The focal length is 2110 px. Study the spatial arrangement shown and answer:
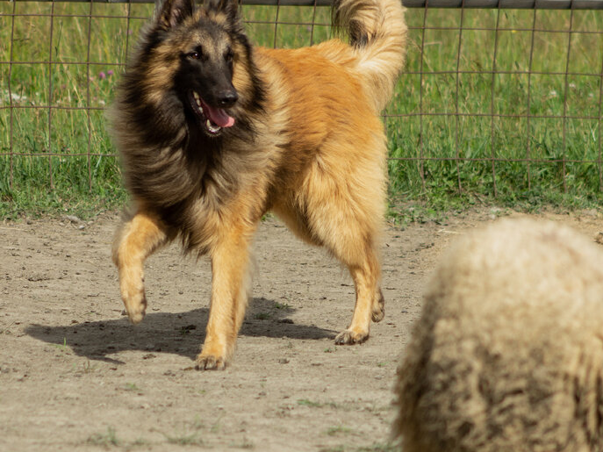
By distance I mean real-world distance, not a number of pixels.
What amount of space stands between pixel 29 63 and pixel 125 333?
592 cm

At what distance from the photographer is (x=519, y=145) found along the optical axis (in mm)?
17347

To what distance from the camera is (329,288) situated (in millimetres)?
13509

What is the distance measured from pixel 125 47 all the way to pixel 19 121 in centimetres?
194

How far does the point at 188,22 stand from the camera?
34.1ft

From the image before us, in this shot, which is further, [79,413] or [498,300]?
[79,413]

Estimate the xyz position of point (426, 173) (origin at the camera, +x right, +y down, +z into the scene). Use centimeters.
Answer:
(100, -42, 1703)

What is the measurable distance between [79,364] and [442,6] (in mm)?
6959

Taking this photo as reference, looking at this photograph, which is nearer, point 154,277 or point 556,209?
point 154,277

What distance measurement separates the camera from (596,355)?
16.8 feet

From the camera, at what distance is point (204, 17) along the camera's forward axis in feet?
34.2

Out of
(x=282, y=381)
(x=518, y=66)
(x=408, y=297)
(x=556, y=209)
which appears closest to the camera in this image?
(x=282, y=381)

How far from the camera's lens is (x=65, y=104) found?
60.2 ft

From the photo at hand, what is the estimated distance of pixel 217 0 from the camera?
11.3 m

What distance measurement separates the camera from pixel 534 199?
53.2 feet

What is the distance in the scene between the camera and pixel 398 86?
1925 centimetres

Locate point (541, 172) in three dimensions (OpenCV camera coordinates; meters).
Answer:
(1.91, -0.43, 16.88)

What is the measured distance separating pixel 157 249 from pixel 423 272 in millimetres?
3656

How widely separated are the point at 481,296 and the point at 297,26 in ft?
51.6

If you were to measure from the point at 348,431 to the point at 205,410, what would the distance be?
2.11ft

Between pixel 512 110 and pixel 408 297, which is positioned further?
pixel 512 110

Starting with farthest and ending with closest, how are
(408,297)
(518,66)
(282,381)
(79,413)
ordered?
(518,66), (408,297), (282,381), (79,413)

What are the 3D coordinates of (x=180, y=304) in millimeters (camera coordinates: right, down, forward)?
(-705, 460, 12309)
